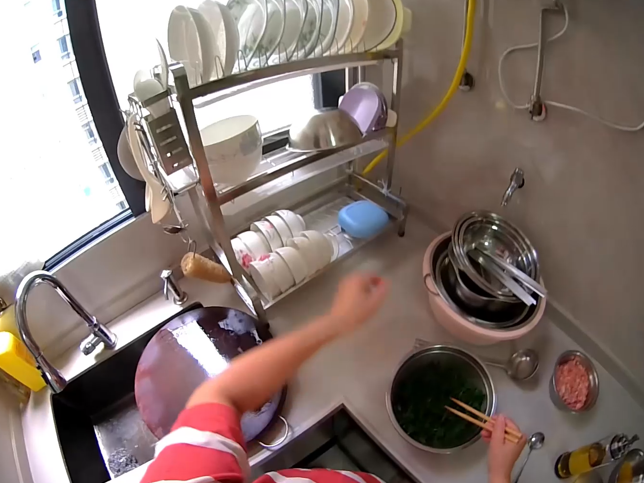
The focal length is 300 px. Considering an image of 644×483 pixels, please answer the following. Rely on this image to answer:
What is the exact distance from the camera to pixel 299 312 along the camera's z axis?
0.744m

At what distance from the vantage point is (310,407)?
21.43 inches

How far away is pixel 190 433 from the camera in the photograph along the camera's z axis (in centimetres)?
21.8

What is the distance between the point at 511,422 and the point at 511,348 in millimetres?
299

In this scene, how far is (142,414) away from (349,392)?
0.470 meters

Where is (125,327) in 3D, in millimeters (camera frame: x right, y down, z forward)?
(-568, 240, 688)

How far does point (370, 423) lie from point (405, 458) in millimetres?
109

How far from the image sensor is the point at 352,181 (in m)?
1.030

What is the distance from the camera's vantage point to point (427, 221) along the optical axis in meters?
0.866

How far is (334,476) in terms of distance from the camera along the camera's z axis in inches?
10.51

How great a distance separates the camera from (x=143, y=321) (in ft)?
2.313

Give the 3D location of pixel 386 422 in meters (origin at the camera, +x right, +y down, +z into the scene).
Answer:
(0.137, 0.369, 0.515)

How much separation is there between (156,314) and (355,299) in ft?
1.988

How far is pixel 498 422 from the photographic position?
35.5 cm

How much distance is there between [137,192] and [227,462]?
64.3cm

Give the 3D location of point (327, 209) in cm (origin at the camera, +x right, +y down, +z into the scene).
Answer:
(1.9, -10.9, 100.6)

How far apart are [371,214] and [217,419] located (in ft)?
2.323

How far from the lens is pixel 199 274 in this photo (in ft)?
2.212
